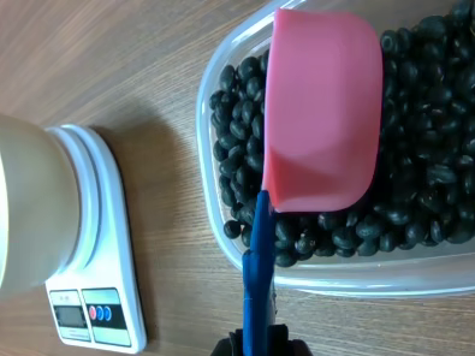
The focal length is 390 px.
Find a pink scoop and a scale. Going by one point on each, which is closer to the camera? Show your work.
Pink scoop: pixel (324, 72), depth ≈ 11.9 cm
Scale: pixel (91, 288), depth ≈ 36.2 cm
Compare the depths: 11.9 < 36.2
Answer: pink scoop
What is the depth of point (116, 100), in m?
0.358
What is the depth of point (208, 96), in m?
0.181
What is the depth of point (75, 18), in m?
0.393
